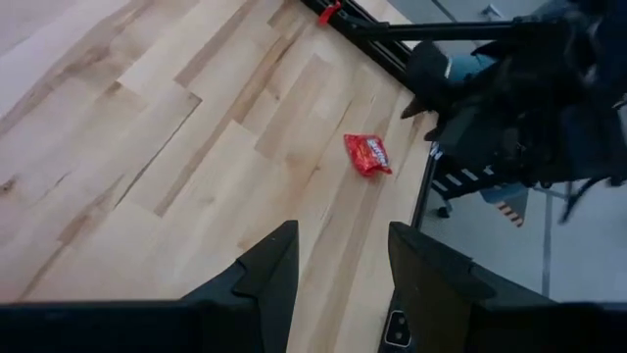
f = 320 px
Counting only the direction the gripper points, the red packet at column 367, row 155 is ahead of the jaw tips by 38.6 cm.
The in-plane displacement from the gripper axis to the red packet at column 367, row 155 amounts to 6.9 cm to the right and 8.0 cm down.
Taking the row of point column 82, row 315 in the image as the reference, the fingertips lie above it.
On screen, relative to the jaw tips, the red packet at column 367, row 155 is higher.
